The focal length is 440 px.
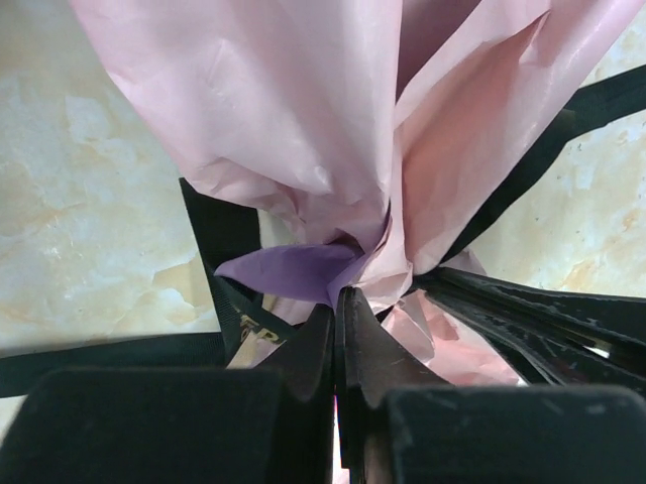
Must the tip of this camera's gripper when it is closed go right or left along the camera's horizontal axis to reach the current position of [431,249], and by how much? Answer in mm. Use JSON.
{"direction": "right", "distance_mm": 31}

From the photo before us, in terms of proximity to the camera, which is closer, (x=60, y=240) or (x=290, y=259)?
(x=290, y=259)

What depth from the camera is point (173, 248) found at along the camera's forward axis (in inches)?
7.64

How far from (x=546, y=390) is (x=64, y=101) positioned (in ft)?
0.59

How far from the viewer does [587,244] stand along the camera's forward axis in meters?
0.27

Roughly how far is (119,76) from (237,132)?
0.115ft

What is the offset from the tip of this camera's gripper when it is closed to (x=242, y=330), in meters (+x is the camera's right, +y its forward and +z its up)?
(-0.043, 0.047, -0.020)

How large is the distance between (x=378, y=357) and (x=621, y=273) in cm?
27.8

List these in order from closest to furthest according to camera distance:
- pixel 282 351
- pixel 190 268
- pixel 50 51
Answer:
pixel 282 351 → pixel 50 51 → pixel 190 268

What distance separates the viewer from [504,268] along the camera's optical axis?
9.99 inches

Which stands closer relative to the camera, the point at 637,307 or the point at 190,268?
the point at 637,307

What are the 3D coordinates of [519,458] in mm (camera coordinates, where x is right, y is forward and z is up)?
(14, 29, -15)

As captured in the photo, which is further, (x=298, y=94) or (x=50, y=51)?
(x=50, y=51)

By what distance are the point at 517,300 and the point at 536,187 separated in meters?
0.12

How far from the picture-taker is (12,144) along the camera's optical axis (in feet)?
0.53

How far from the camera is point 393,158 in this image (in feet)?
0.43

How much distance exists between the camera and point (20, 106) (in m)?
0.16

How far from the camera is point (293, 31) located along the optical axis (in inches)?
4.19

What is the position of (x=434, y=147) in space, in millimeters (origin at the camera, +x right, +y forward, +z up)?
(38, 145, 32)

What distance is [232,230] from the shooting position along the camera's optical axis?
0.624ft

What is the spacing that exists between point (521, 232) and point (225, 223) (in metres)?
0.17

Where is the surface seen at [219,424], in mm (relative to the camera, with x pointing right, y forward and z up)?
(-7, 32, -13)

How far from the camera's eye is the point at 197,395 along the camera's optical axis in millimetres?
33

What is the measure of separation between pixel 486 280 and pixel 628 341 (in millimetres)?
47

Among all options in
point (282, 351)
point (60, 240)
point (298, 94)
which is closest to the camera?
point (282, 351)

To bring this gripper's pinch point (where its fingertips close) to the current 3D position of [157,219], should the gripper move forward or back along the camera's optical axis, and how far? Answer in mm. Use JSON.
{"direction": "forward", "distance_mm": 38}

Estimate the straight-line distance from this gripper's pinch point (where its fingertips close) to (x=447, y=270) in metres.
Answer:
0.04
